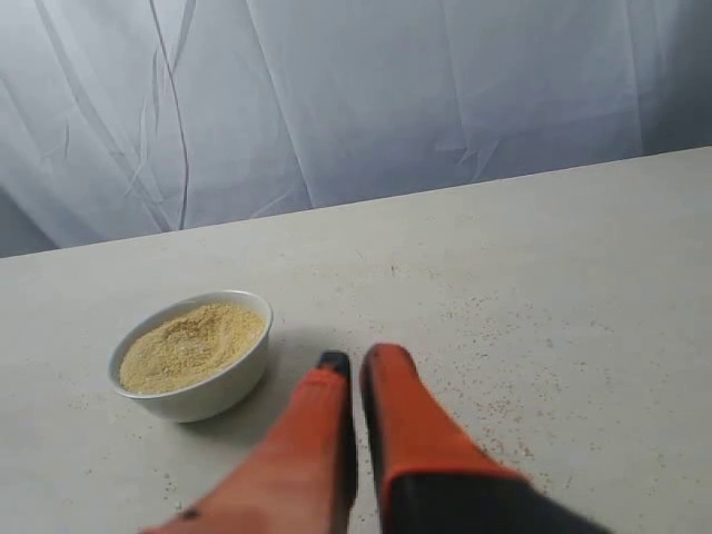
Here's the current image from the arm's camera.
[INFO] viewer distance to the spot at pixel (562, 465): 31.4 centimeters
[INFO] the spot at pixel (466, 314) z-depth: 45.5 centimeters
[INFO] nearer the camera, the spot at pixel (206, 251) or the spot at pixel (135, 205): The spot at pixel (206, 251)
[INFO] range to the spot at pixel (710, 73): 67.4 centimeters
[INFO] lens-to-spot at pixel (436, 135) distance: 77.1 centimeters
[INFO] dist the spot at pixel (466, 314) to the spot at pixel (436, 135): 38.1 centimeters
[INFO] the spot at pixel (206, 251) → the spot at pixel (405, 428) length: 62.2 centimeters
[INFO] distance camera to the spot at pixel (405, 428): 8.4 centimeters
